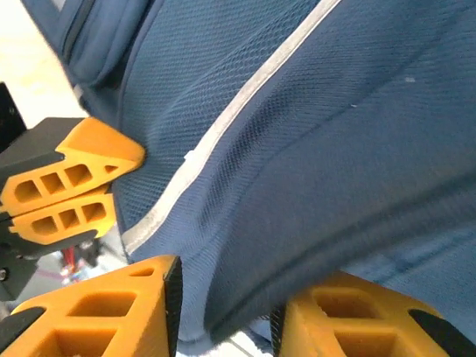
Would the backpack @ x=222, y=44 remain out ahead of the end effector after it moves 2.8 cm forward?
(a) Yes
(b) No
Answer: (a) Yes
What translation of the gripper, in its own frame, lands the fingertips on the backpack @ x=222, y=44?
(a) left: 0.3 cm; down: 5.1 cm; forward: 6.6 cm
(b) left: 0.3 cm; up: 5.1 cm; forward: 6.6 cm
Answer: (b) left: 0.3 cm; up: 5.1 cm; forward: 6.6 cm
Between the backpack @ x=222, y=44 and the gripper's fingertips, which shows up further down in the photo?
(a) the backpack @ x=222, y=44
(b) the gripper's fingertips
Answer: (b) the gripper's fingertips
